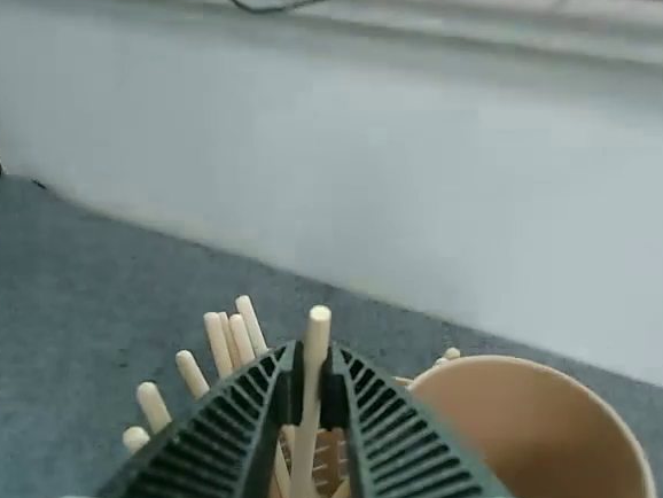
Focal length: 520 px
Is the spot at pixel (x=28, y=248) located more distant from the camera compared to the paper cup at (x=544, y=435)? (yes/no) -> Yes.
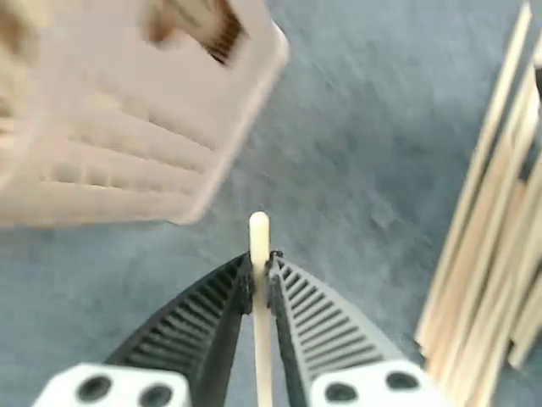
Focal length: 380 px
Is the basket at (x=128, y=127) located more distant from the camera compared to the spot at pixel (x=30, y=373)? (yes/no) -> No.
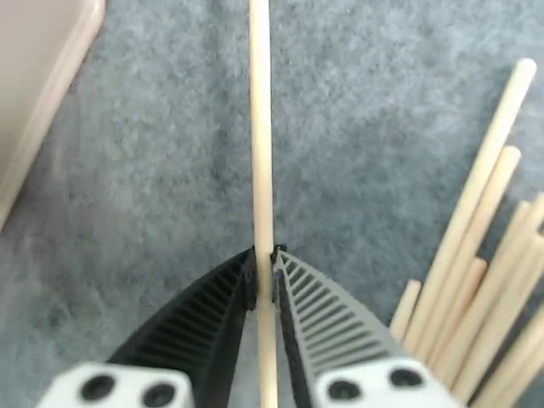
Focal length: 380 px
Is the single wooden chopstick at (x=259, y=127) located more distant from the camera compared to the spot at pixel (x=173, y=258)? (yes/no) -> No.
